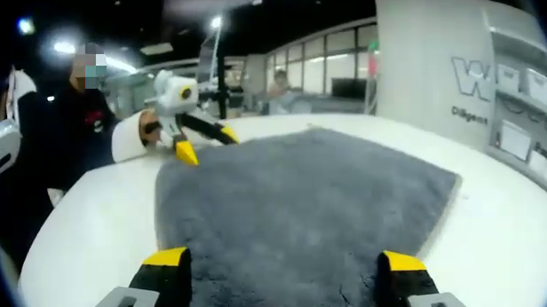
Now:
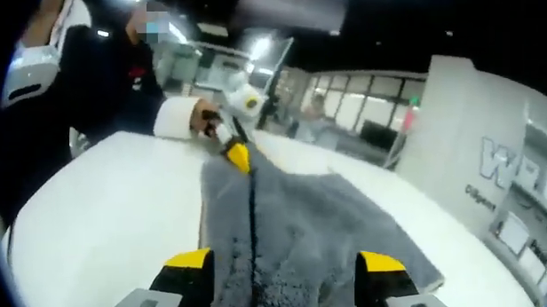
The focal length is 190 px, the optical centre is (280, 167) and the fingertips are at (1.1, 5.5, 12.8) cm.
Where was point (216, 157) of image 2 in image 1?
[170, 160]
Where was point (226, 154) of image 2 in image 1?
[177, 154]
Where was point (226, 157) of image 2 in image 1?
[177, 157]
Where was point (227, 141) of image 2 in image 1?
[172, 143]
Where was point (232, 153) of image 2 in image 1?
[178, 151]
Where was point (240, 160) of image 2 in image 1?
[184, 155]
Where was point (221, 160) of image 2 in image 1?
[174, 158]
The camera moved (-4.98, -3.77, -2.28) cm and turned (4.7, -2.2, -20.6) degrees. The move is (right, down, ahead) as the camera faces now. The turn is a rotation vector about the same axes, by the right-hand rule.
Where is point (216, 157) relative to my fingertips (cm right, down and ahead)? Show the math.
Match in image 1: (170, 160)
Lens distortion: too large to triangulate
Estimated depth ≈ 34.0 cm
Right of the camera ≈ -12.0 cm
Down from the camera ≈ -1.9 cm
Offset = (right, down, depth) − fingertips = (-12.0, -1.9, 34.0) − (1.1, 5.5, 12.8) = (-13.1, -7.4, 21.2) cm
Between the fingers? no
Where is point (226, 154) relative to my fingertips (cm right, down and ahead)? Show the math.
Match in image 1: (177, 154)
Lens distortion: too large to triangulate
Estimated depth ≈ 32.9 cm
Right of the camera ≈ -9.5 cm
Down from the camera ≈ -2.3 cm
Offset = (right, down, depth) − fingertips = (-9.5, -2.3, 32.9) − (1.1, 5.5, 12.8) = (-10.6, -7.8, 20.1) cm
Between the fingers? no
